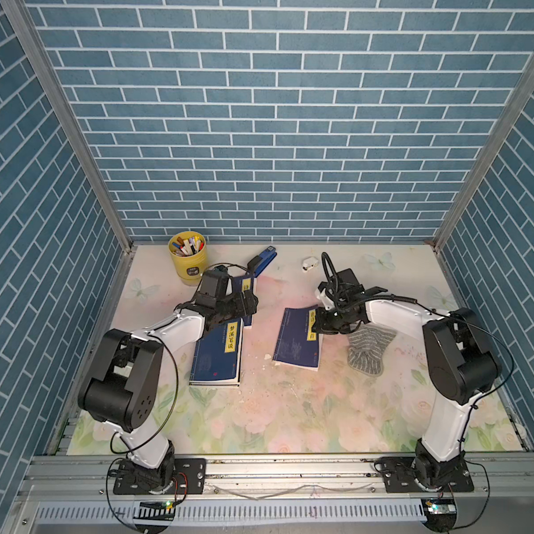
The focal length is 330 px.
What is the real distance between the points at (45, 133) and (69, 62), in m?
0.182
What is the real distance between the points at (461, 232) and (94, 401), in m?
1.186
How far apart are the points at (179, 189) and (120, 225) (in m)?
0.270
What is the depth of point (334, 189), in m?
1.091
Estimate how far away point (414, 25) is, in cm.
74.5
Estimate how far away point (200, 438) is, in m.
0.807
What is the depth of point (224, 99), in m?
0.869
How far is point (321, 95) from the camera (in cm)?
85.9
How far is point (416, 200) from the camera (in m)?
1.121
